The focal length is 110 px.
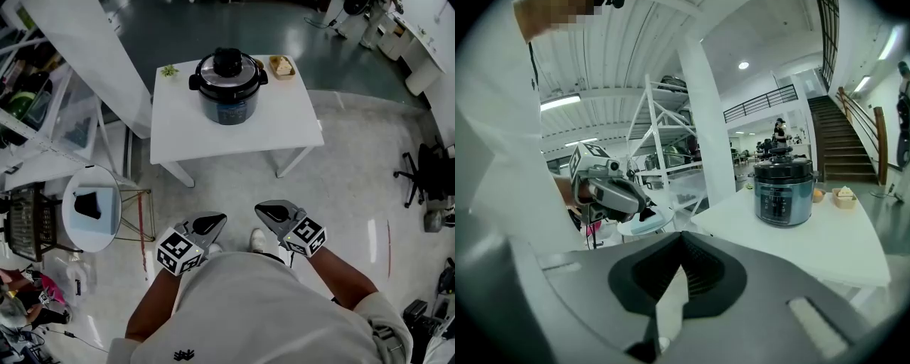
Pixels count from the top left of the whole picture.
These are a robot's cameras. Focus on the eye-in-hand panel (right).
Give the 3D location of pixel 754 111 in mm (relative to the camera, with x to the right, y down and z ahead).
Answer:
(3906, -3751, 4906)

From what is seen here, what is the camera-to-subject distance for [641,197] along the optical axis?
0.169 m

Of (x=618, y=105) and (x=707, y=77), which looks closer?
(x=707, y=77)

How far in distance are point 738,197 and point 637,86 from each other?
9.413 ft

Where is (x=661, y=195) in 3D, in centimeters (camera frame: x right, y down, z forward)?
(-31.3, 20.2, 166.8)

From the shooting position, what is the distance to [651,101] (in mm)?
907

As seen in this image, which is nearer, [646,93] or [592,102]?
[646,93]

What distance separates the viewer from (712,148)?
104.4 cm

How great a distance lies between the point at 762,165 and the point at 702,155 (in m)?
0.836

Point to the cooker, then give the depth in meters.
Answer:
[784,190], 0.296 meters

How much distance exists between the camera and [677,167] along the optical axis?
1129 mm

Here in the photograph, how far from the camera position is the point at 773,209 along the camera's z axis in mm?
337

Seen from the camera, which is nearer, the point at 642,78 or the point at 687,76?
the point at 687,76

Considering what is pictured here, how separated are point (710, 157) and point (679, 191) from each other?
50.1cm

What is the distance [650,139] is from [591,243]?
5.486ft

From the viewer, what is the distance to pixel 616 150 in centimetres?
470.4

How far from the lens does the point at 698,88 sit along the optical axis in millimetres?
964

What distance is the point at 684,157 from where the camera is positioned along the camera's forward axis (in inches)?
48.65
